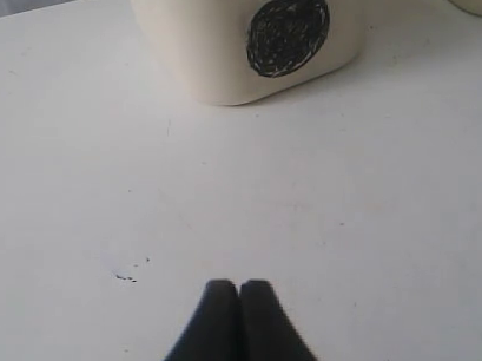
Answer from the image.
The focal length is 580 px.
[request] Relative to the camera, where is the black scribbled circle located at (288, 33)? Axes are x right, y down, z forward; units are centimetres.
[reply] (4.3, -9.9, 43.1)
